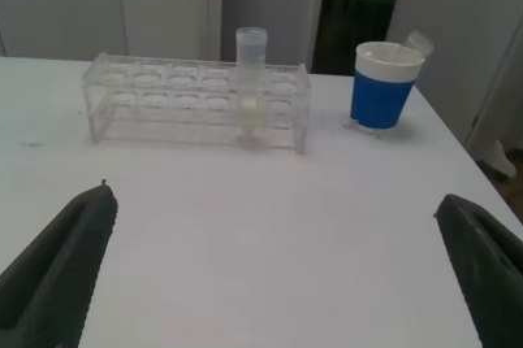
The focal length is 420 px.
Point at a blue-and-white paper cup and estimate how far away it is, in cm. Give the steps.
Location: (388, 62)
Endpoints: (383, 128), (391, 44)
Span in pixels = √((391 - 383)² + (128 - 44)²) = 84 px
Real span ≈ 10.0 cm
Distance = focal length × real span / span in pixels = 420 × 10.0 / 84 = 50.0 cm
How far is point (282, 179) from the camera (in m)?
0.433
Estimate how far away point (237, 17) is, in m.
1.224
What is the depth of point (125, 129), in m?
0.478
